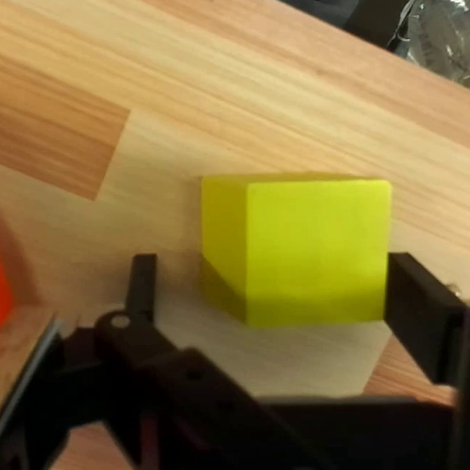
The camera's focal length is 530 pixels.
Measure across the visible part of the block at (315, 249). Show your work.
Real size ≈ 5.7 cm
Edges: (202, 248), (387, 251)
Size in the image = √((387 - 202)² + (251 - 248)²) = 185 px
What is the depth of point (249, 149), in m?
0.18
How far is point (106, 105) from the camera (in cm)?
17.4
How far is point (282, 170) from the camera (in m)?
0.18
